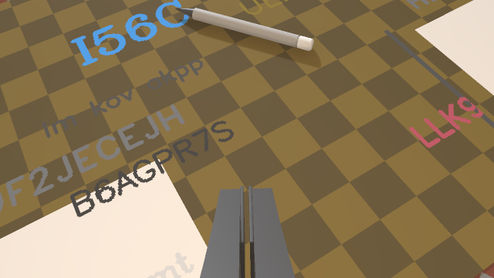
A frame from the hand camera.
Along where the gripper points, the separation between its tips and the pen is 19.4 cm.
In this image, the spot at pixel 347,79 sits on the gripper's right.
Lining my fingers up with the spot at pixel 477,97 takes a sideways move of 13.9 cm to the right.
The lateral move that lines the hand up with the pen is 0.4 cm to the right.
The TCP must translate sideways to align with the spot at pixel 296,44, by 3.4 cm to the right.
